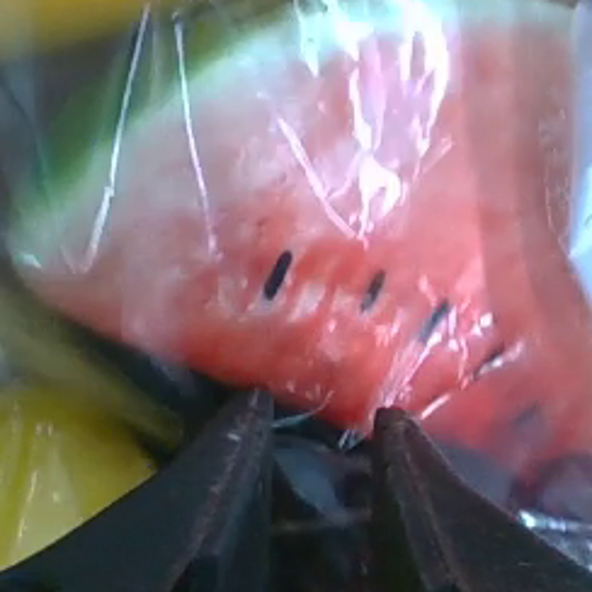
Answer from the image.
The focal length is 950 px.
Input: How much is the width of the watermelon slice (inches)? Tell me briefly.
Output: Approximately 3.0 inches.
